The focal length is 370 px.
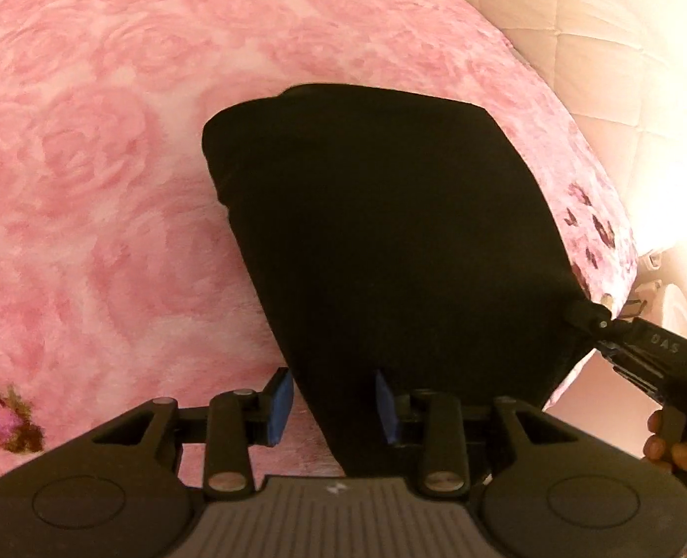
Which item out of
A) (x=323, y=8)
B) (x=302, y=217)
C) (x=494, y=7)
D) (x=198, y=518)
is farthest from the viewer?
(x=494, y=7)

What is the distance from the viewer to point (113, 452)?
0.193 feet

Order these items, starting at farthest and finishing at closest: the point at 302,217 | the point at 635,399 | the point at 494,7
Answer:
the point at 494,7 > the point at 635,399 > the point at 302,217

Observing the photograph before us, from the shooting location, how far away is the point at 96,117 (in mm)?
203

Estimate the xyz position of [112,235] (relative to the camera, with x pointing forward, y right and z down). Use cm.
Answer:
(18.8, -13.7, -2.7)

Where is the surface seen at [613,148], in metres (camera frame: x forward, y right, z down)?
(0.487, 0.472, -0.231)

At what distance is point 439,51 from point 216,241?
401mm

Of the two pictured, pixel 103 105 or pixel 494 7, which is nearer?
pixel 103 105

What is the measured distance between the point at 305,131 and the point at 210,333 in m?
0.122

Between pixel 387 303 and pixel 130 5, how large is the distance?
14.95 inches

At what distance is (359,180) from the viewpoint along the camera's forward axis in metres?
0.185

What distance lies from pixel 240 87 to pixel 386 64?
17.6 cm

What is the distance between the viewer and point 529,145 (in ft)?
1.345

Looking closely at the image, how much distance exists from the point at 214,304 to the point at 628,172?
0.672m

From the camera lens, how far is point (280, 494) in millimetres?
56

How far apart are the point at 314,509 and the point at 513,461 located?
0.133 ft

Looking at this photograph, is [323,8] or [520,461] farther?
[323,8]

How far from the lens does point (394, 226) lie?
0.182 m

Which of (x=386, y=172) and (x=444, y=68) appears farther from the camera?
(x=444, y=68)

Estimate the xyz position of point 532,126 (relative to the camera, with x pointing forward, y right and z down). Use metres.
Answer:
(0.435, 0.264, -0.214)

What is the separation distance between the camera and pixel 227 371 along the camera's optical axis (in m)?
0.190

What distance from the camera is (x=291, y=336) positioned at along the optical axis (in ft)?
0.583

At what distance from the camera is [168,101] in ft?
0.759
